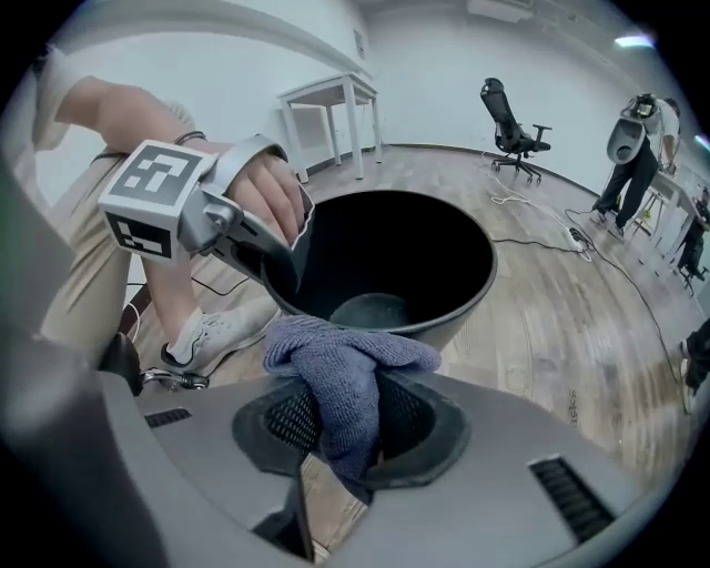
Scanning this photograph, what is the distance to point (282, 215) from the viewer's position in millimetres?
132

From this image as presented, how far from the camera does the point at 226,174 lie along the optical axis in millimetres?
93

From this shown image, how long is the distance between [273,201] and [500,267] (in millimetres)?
596

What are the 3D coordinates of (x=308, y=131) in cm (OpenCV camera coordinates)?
(-44.0, -151.4, 132.2)

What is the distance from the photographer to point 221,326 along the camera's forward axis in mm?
297

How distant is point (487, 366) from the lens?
0.252 meters

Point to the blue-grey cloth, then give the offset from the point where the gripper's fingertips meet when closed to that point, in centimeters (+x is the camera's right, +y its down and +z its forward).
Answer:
(345,362), offset (0.4, -1.5, -3.2)

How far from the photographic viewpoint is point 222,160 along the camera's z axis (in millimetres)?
90

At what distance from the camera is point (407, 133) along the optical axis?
8.364 ft

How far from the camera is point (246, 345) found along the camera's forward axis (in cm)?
34.7

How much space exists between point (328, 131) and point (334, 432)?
7.954ft

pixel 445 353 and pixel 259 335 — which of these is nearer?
pixel 445 353

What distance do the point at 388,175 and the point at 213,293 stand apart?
141.0 cm

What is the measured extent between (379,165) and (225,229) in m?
1.907

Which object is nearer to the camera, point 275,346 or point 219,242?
point 275,346

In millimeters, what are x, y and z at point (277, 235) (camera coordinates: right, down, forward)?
(-59, -36, 123)

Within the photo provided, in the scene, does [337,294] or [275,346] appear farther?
[337,294]

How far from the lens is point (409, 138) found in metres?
2.599
